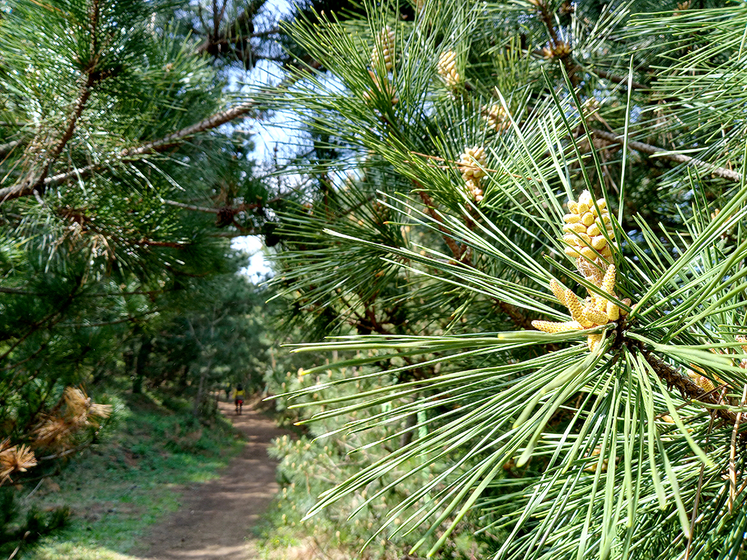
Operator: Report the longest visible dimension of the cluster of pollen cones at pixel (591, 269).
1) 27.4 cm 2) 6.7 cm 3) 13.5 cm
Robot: 2) 6.7 cm
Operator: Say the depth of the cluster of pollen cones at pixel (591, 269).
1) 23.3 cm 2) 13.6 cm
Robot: 1) 23.3 cm
